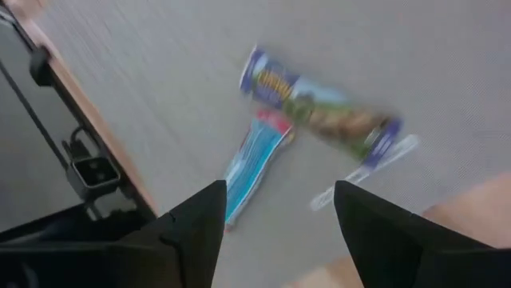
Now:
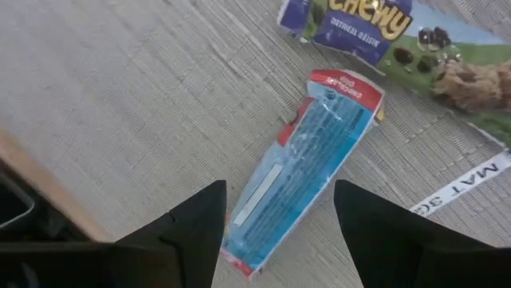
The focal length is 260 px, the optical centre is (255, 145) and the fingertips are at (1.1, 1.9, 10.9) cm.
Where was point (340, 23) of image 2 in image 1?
[261, 91]
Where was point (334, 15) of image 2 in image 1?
[259, 87]
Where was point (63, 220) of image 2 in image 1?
[133, 188]
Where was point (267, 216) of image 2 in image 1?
[235, 186]
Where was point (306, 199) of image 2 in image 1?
[254, 177]
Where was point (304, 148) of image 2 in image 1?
[250, 149]
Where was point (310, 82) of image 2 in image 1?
[255, 117]
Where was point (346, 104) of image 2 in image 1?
[268, 129]
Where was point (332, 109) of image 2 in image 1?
[261, 130]
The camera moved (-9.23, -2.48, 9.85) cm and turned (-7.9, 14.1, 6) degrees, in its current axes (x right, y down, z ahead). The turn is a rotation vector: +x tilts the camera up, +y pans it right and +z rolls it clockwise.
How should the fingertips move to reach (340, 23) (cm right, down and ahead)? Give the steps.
In image 1: (261, 91)
Lens distortion: small
Corrected for the turn = (261, 91) rotated by (7.9, -14.1, -6) degrees = (187, 53)
Parallax in x = 187 - 340 = -153 px
Pixels from centre = 187 - 255 = -68 px
Depth = (focal length * move right - pixels from centre * move ahead) / parallax = (260 * (-9.23) - (-68) * 9.85) / (-153) = (-2399.8 - (-669.8)) / (-153) = -1730 / (-153) = 11.3 cm
Right of the camera = (x - centre x) * depth / focal length = (340 - 255) * 11.3 / 260 = 3.7 cm
Down from the camera = (y - centre y) * depth / focal length = (23 - 145) * 11.3 / 260 = -5.3 cm
Offset = (right, down, depth) - fingertips = (3.7, -5.3, 11.3) - (1.1, 1.9, 10.9) = (2.6, -7.2, 0.4) cm
Between the fingers? no
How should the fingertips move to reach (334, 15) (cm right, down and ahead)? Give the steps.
In image 1: (259, 87)
Lens distortion: small
Corrected for the turn = (259, 87) rotated by (7.9, -14.1, -6) degrees = (184, 49)
Parallax in x = 184 - 334 = -150 px
Pixels from centre = 184 - 255 = -71 px
Depth = (focal length * move right - pixels from centre * move ahead) / parallax = (260 * (-9.23) - (-71) * 9.85) / (-150) = (-2399.8 - (-699.35)) / (-150) = -1700.45 / (-150) = 11.3 cm
Right of the camera = (x - centre x) * depth / focal length = (334 - 255) * 11.3 / 260 = 3.4 cm
Down from the camera = (y - centre y) * depth / focal length = (15 - 145) * 11.3 / 260 = -5.7 cm
Offset = (right, down, depth) - fingertips = (3.4, -5.7, 11.3) - (1.1, 1.9, 10.9) = (2.3, -7.6, 0.4) cm
Between the fingers? no
